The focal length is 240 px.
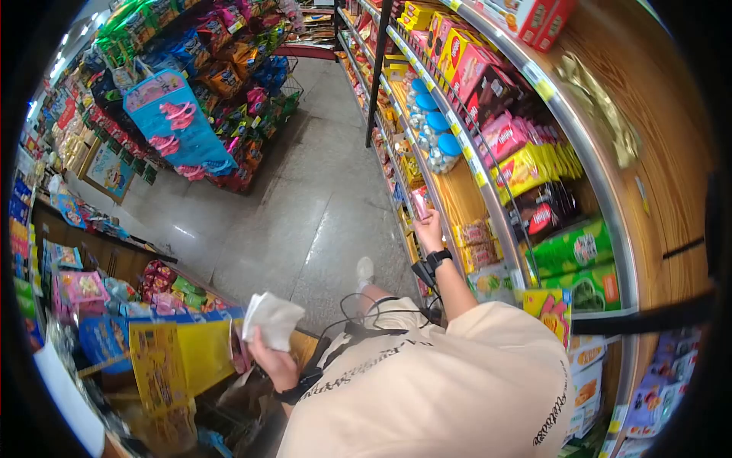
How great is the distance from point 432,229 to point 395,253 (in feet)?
3.206

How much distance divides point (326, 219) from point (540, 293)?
129.7 cm

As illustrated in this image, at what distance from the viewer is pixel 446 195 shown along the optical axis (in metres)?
0.838

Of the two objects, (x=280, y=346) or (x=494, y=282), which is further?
(x=494, y=282)

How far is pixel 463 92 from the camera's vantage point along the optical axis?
52.2 centimetres

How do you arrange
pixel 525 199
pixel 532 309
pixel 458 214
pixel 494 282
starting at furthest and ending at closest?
pixel 458 214, pixel 494 282, pixel 525 199, pixel 532 309

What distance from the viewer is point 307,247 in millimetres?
1445

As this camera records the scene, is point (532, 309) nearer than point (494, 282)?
Yes

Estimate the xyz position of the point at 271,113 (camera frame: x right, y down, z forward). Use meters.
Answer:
(-0.751, -0.883, 1.578)

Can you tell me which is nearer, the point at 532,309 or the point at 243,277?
the point at 532,309

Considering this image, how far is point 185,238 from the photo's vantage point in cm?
139.1

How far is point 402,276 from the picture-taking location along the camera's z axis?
1.440 m

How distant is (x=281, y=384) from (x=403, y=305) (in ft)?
1.415

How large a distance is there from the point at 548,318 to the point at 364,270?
1.057m

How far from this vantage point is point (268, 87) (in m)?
1.280

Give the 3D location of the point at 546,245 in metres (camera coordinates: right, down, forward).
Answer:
(0.392, 0.043, 0.403)

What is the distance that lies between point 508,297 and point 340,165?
137.3 cm

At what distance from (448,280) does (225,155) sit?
1.049 m

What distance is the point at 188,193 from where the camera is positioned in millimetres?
1456

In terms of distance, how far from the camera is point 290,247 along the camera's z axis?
144.3 centimetres

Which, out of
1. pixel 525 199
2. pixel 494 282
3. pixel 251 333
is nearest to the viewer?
pixel 251 333

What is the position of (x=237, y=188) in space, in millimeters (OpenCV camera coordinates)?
(-855, -249, 1363)

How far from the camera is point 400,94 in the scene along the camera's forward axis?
98.3 centimetres
